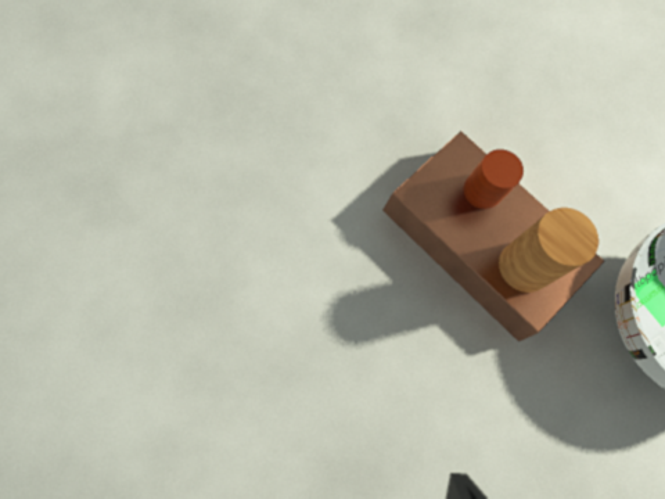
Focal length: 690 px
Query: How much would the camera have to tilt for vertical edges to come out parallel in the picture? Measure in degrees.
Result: 70
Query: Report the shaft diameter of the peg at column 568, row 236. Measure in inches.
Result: 1.0
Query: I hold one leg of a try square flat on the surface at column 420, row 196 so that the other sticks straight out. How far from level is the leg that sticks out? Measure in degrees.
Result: 90
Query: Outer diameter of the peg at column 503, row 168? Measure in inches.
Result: 0.7
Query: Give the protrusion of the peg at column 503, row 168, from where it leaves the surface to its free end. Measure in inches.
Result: 1.0
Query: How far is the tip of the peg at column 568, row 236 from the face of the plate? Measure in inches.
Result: 1.7
